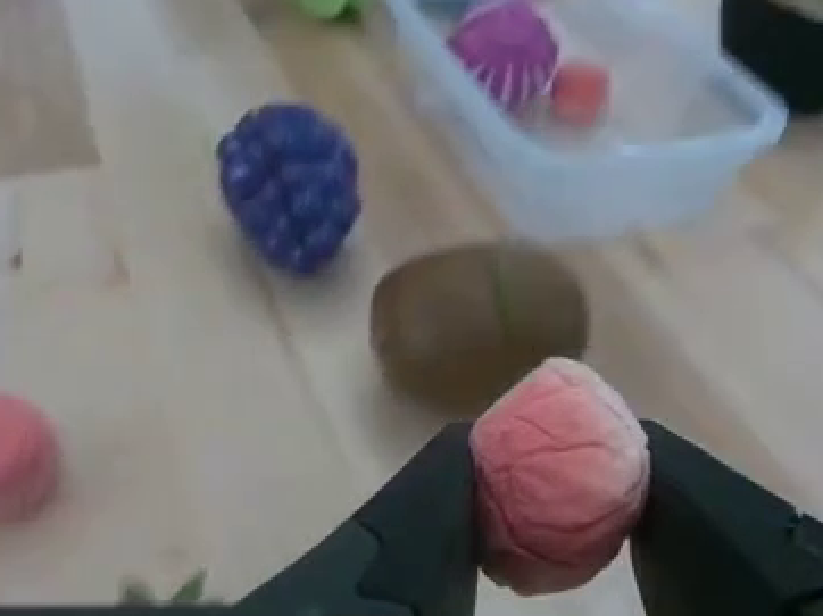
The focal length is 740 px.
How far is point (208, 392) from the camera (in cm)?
22.9
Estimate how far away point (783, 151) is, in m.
0.38
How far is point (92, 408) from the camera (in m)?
0.22
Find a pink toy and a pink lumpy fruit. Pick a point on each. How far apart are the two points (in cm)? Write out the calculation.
Pink toy: pixel (560, 444), depth: about 9.0 cm
Pink lumpy fruit: pixel (501, 42), depth: about 33.0 cm
Offset across the image: about 14.1 cm
Depth offset = 33.0 - 9.0 = 24.0 cm
Total distance = sqrt(offset across the image^2 + depth offset^2) = sqrt(14.1^2 + 24.0^2) = 27.8 cm
